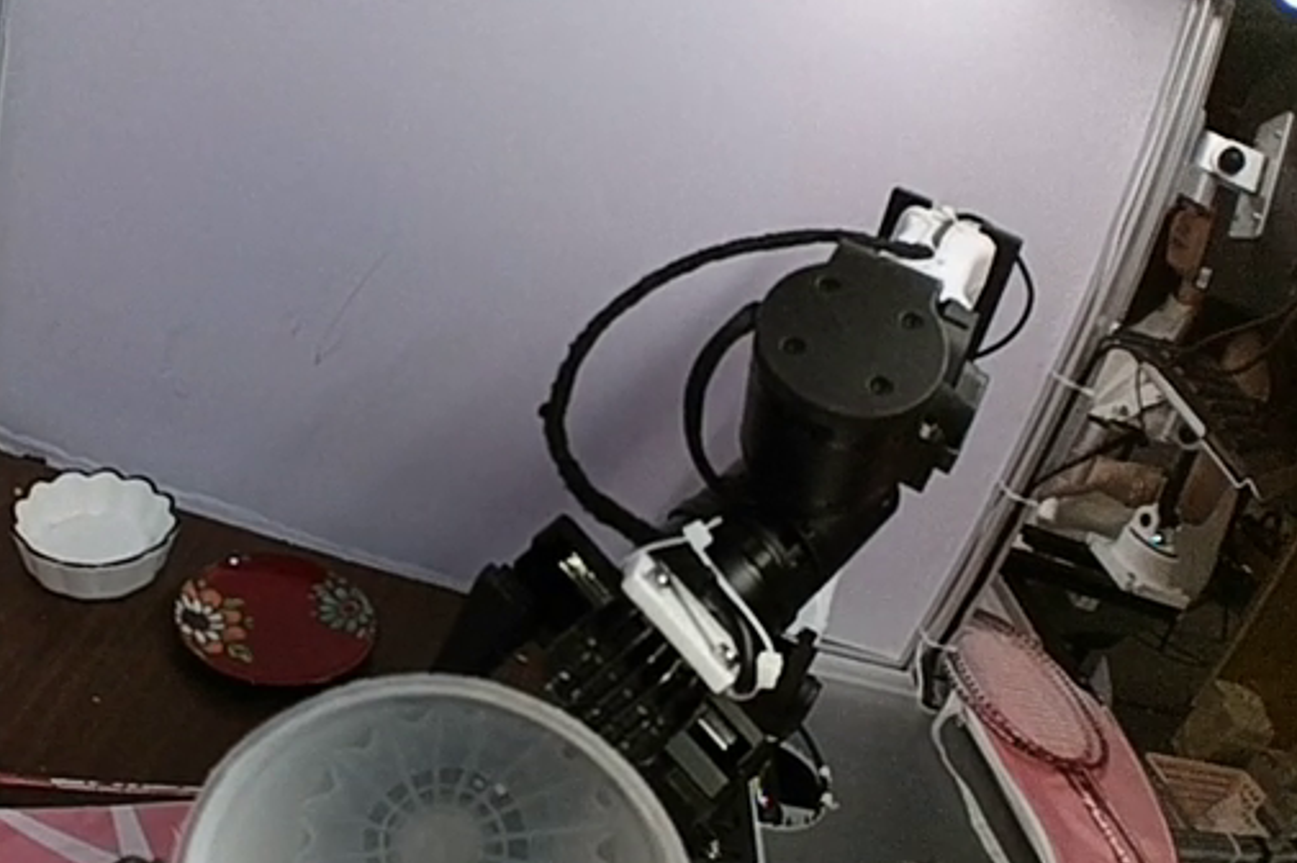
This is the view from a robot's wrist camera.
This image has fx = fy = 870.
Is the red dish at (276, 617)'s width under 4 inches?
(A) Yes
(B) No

B

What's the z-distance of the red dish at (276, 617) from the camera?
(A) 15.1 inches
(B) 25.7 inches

B

